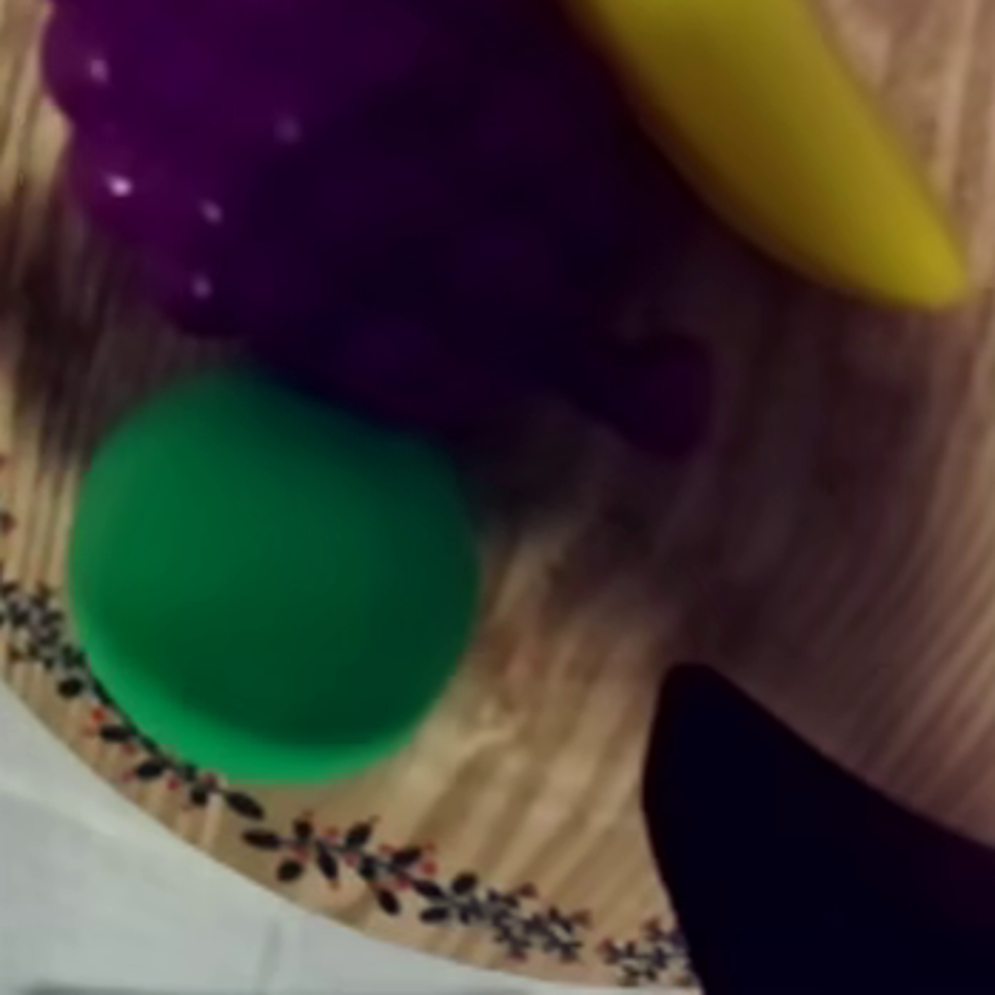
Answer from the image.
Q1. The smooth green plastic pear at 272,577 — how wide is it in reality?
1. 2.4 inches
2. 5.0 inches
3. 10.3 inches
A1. 1.

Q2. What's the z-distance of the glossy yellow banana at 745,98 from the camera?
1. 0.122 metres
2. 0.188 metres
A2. 1.

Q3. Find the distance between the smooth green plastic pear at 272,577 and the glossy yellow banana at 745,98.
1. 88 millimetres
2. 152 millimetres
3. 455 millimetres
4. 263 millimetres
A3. 1.

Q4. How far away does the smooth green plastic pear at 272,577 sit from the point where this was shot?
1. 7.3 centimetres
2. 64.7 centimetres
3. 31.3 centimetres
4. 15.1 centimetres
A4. 4.

